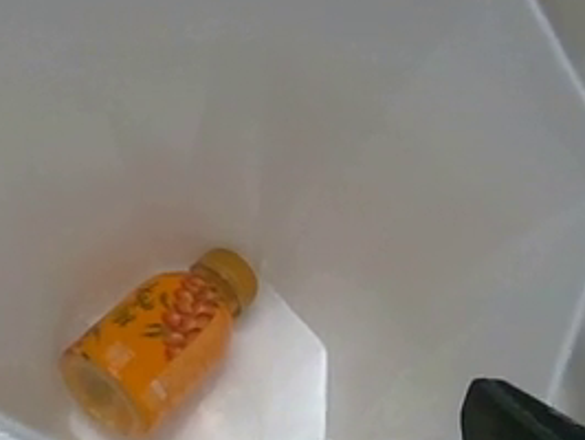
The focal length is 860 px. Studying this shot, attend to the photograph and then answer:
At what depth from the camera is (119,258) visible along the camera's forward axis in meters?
0.47

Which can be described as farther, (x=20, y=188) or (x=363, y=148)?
(x=363, y=148)

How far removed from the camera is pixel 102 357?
0.42 metres

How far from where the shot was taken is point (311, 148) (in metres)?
0.42

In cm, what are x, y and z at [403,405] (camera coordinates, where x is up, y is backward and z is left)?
(-9.3, -42.9, -5.5)

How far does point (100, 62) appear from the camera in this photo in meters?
0.35

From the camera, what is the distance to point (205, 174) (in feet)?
1.48

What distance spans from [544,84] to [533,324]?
0.08 m

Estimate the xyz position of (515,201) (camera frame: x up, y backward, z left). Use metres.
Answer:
(0.006, -0.321, -0.081)

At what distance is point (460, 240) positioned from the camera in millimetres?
364

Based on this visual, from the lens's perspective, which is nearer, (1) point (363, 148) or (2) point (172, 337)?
(1) point (363, 148)

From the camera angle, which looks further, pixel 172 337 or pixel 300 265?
pixel 300 265

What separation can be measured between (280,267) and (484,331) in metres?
0.20

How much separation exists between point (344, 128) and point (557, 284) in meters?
0.15

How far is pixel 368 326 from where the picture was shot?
1.566ft

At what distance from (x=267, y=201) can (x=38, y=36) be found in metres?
0.19

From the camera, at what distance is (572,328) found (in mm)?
264

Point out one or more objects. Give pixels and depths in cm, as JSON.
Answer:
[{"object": "orange bottle", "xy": [159, 342], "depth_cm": 43.0}]
